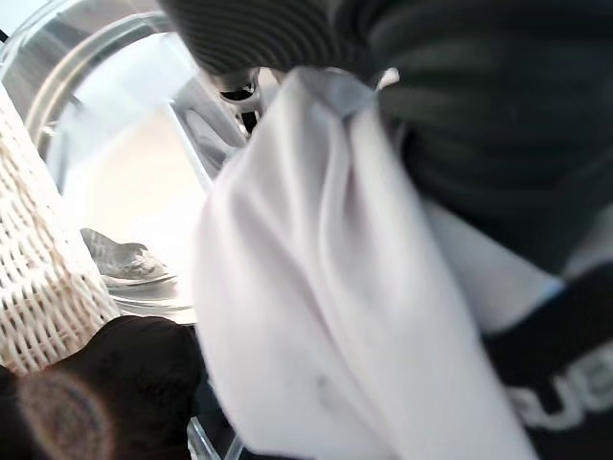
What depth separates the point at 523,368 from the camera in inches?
2.59

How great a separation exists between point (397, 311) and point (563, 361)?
0.04 metres

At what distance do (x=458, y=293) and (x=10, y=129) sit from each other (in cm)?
27.7

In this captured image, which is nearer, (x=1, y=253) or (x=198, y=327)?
(x=198, y=327)

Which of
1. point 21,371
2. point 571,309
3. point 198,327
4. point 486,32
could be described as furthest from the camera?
point 21,371

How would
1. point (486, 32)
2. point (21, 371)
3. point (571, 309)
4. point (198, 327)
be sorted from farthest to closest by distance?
point (21, 371)
point (198, 327)
point (571, 309)
point (486, 32)

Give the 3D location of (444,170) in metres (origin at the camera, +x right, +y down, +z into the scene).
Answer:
(0.025, -0.015, 0.058)

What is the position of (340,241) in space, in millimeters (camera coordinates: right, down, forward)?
(6, -1, 70)

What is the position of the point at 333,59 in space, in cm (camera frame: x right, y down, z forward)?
(0.5, -4.3, 6.9)

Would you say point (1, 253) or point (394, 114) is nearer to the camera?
point (394, 114)

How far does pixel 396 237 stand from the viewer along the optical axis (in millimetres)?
65

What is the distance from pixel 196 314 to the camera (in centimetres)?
9.4

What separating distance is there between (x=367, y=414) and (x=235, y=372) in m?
0.04

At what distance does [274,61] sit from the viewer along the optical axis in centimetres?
7.2

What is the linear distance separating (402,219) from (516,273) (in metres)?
0.03

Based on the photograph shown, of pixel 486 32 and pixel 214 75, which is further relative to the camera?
pixel 214 75

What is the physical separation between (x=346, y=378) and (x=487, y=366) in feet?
0.10

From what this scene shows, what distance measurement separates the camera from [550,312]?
0.208ft

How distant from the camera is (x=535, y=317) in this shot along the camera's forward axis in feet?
0.21

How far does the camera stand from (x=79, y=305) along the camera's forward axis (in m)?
0.18

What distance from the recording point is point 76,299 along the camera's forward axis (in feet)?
0.58

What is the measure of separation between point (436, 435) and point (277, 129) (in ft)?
0.27

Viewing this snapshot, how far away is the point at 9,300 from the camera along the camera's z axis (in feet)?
0.56
